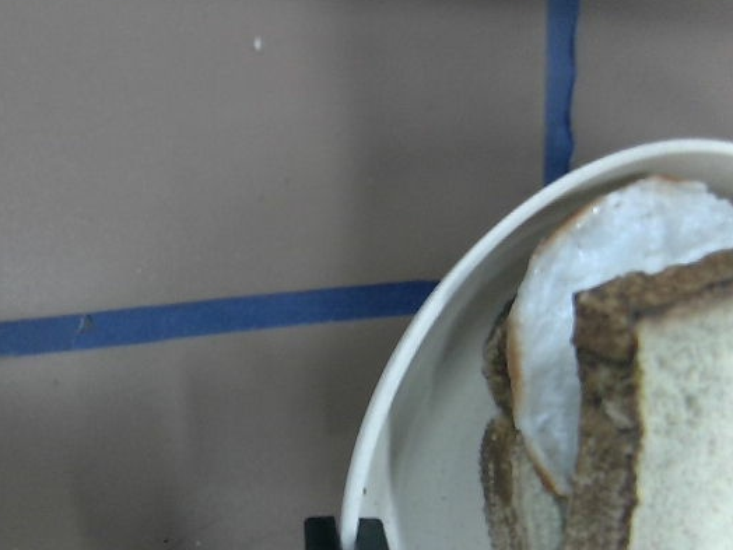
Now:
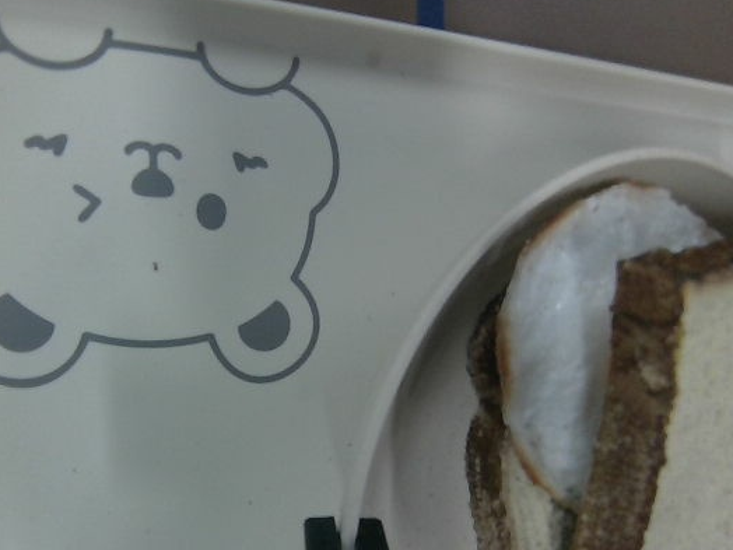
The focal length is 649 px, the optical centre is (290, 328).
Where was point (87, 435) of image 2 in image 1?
out of view
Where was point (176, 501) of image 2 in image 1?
out of view
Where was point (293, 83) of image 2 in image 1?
out of view
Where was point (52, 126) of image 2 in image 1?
out of view
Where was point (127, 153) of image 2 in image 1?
out of view
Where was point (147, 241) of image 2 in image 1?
out of view
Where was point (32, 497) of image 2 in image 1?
out of view
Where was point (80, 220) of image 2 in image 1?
out of view
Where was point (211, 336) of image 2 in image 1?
out of view
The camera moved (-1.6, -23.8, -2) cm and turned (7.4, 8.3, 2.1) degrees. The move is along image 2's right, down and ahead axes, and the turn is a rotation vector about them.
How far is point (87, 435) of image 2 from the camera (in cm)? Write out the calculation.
Match in image 1: out of view, so can't triangulate
Estimated depth ≈ 18.4 cm
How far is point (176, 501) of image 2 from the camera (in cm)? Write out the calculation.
Match in image 1: out of view, so can't triangulate
Estimated depth ≈ 19.3 cm
